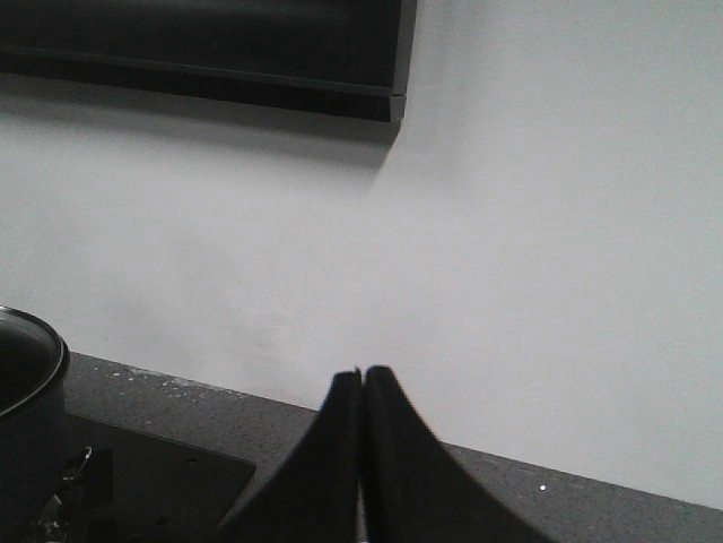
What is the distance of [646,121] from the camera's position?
1.368 ft

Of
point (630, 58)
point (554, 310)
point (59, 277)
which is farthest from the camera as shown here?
point (59, 277)

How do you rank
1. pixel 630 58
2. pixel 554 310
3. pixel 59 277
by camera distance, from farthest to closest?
pixel 59 277
pixel 554 310
pixel 630 58

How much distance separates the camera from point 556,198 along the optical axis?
44.4 cm

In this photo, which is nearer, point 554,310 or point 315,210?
point 554,310

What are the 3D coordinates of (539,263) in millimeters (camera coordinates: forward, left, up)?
(463, -145, -3)

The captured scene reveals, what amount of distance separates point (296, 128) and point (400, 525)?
45.0 centimetres

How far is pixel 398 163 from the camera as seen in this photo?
47.0cm

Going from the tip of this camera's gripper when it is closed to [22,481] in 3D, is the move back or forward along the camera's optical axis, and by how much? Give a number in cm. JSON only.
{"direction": "forward", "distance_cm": 20.1}

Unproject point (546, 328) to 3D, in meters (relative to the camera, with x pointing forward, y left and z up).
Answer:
(0.477, -0.155, -0.059)

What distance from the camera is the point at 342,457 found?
0.079 metres

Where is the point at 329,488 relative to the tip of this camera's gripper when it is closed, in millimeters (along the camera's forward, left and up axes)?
(-46, 5, 3)

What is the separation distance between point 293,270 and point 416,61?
217mm

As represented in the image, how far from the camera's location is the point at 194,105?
19.81 inches

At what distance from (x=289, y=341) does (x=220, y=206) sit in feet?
0.484

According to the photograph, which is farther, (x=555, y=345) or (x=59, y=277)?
(x=59, y=277)

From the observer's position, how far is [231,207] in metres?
0.522

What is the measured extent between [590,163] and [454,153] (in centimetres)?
10.5

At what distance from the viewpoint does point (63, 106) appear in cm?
54.0

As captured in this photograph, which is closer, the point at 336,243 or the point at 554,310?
the point at 554,310

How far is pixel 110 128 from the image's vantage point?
0.533m

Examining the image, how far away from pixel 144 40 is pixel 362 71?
19.0cm

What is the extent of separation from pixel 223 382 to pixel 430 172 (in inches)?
12.41

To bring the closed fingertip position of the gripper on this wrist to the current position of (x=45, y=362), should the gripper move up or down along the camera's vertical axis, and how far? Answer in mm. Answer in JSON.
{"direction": "down", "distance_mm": 32}

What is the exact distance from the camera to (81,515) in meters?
0.400

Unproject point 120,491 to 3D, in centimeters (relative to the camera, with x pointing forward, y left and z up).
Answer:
(43.4, 19.1, -18.0)

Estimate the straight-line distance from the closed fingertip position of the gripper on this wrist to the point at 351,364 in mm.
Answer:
430
